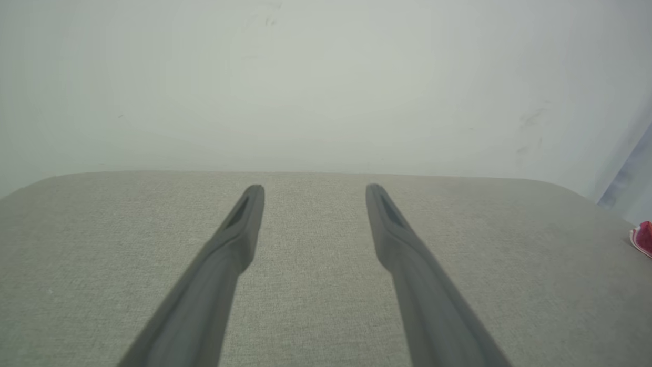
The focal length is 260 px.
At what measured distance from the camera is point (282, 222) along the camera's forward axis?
1.097 feet

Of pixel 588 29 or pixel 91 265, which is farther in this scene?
pixel 588 29

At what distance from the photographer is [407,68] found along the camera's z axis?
0.58 m

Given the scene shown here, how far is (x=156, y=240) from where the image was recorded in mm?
286

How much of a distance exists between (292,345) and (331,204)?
0.21 meters

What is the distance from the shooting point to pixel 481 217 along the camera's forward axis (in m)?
0.40

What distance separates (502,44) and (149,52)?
0.78 m

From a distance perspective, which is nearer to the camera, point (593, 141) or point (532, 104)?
point (532, 104)

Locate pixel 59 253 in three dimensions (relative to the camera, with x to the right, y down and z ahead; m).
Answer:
(-0.277, 0.074, 0.256)

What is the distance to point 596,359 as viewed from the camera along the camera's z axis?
22.4 cm

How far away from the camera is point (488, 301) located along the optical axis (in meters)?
0.26

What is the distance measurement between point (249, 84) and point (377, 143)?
0.34 meters

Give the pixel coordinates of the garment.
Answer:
(649, 240)

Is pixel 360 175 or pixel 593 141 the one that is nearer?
pixel 360 175

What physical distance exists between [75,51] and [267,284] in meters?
0.59

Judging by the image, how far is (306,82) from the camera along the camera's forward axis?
21.98 inches

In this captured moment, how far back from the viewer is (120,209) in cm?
32.9

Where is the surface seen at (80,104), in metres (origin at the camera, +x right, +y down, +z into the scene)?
(-0.511, -0.163, 0.507)
